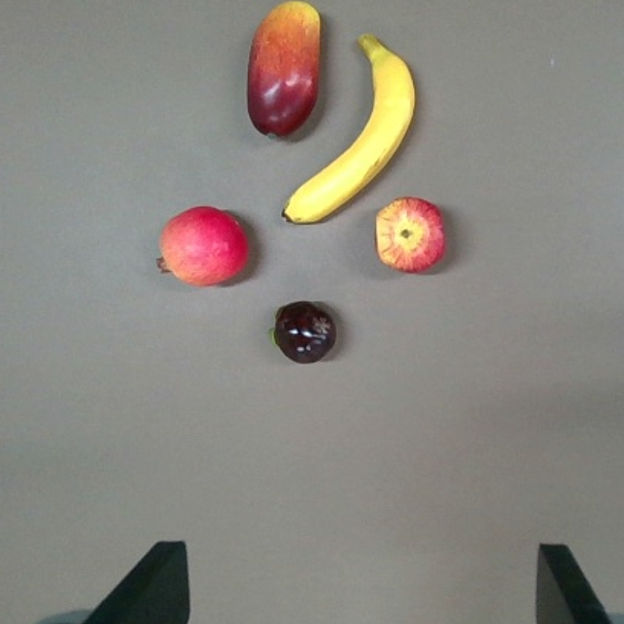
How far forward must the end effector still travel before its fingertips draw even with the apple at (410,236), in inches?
15.0 in
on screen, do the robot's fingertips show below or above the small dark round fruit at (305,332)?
below
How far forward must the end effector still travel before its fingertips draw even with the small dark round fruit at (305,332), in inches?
16.0 in
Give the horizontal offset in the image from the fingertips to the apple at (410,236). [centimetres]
2.0 cm to the right
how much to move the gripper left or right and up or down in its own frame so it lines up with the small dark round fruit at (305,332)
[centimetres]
8.0 cm to the left; 4.4 cm up
